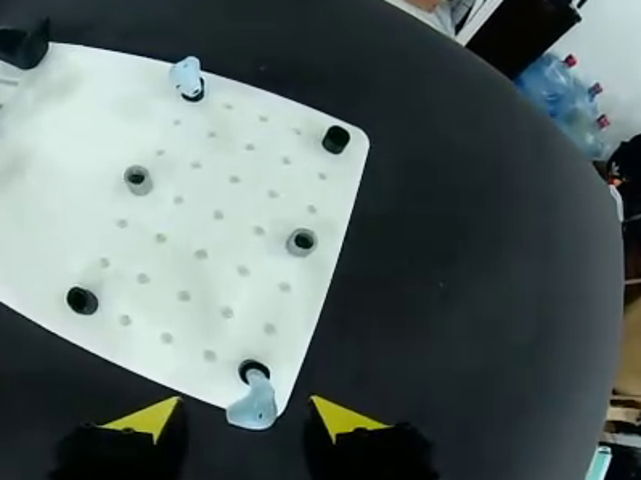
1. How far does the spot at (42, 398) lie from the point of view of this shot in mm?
~106 millimetres
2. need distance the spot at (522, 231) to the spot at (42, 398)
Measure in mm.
~316 millimetres
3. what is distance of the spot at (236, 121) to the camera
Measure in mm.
~166 millimetres
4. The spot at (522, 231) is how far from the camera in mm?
~224 millimetres
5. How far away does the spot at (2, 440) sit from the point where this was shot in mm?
~90 millimetres
